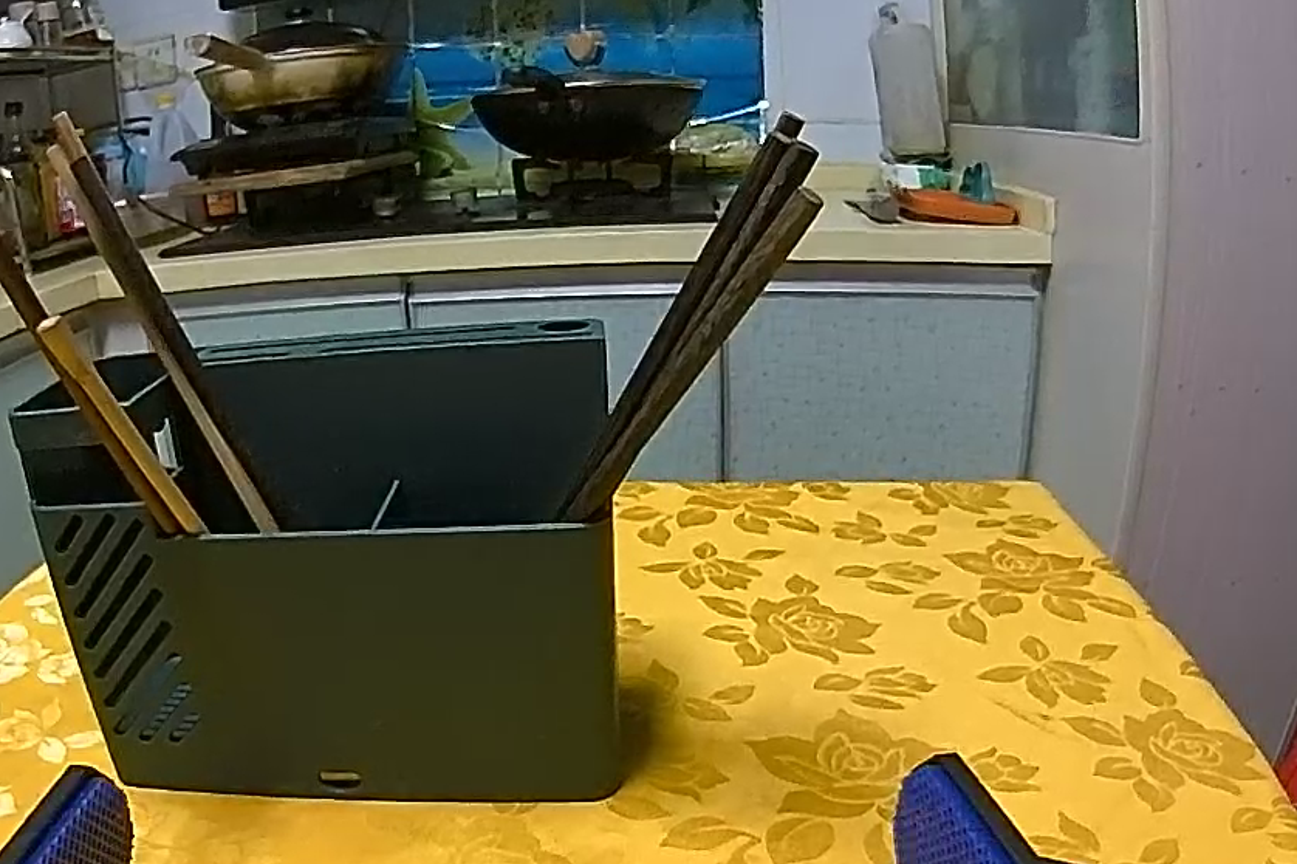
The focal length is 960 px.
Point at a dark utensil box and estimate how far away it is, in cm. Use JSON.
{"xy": [421, 644], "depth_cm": 32.1}
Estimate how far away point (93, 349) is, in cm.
118.9
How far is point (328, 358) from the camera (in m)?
0.329
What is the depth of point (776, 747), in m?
0.363
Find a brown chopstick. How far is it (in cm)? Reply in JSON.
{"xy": [782, 233], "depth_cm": 23.1}
